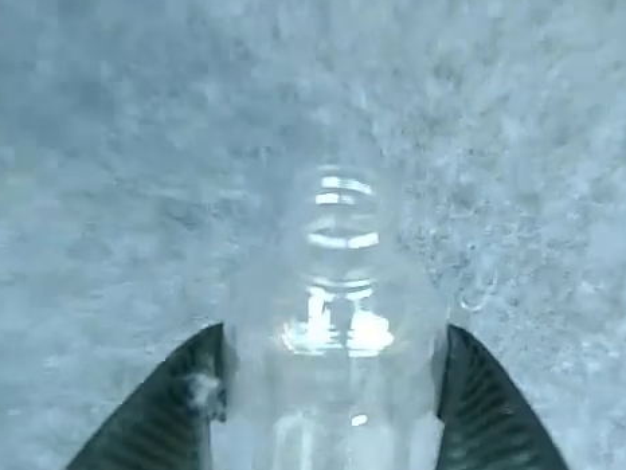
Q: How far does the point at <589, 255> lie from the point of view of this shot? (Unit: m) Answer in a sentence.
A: From the lens, the point at <589, 255> is about 0.176 m away.
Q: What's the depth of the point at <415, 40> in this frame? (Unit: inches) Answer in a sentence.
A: The point at <415, 40> lies at roughly 6.2 in from the camera.
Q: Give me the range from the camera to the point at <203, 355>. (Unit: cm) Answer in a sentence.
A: The z-distance from the camera to the point at <203, 355> is 11.7 cm.
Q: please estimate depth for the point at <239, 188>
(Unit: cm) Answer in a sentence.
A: In this image, the depth of the point at <239, 188> is roughly 17.4 cm.
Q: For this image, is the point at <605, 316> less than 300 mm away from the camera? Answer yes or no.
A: yes
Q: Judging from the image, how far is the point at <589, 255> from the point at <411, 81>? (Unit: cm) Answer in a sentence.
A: The 3D distance between the point at <589, 255> and the point at <411, 81> comes to 7.5 cm.
